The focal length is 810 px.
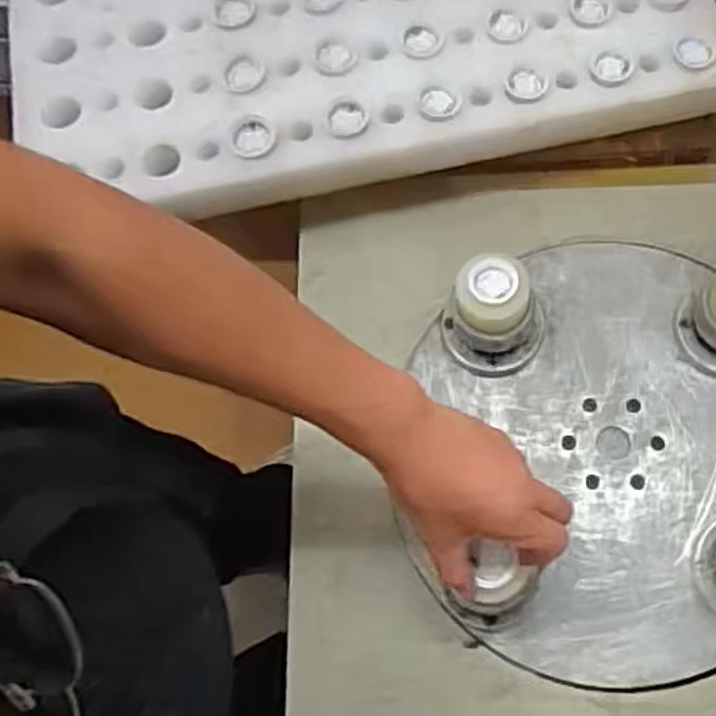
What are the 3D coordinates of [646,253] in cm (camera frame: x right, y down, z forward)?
(24.7, -8.9, 65.2)

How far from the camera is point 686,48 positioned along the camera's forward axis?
592 mm

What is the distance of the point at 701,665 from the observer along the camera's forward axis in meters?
0.544

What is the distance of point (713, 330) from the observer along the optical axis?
572mm

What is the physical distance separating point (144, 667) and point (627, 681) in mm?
324

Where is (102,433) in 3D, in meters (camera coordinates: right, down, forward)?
(-0.130, 0.040, 0.478)

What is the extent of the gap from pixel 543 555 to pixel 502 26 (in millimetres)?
416

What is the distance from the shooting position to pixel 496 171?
701 mm

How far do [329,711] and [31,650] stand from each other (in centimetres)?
26.8

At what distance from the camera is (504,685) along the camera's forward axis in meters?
0.566

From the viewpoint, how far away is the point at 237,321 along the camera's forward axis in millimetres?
384

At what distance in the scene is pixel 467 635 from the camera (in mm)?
576

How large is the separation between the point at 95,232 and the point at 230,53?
365mm

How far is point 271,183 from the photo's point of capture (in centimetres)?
63.9

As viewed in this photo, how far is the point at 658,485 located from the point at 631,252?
199 millimetres

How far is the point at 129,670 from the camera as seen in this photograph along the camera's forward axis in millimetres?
413

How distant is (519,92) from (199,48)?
0.837 feet

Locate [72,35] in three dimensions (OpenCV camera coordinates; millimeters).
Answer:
(-219, -260, 704)
